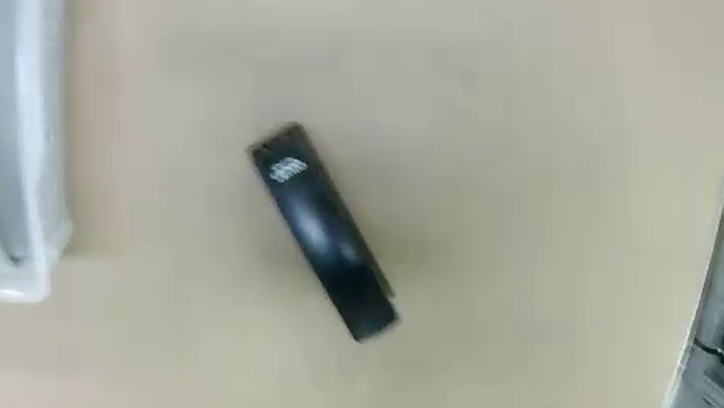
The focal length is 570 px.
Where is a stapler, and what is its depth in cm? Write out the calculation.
Position in the image: (323, 232)
Edge pixels: (272, 135), (381, 331)
Size in pixels = √((381 - 272)² + (331 - 135)²) = 224 px
Physical size ≈ 11.4 cm
Distance = focal length × physical size / size in pixels = 570 × 11.4 / 224 = 29.0 cm
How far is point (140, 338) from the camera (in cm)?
33.6
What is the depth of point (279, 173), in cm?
26.6
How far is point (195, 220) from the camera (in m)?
0.31
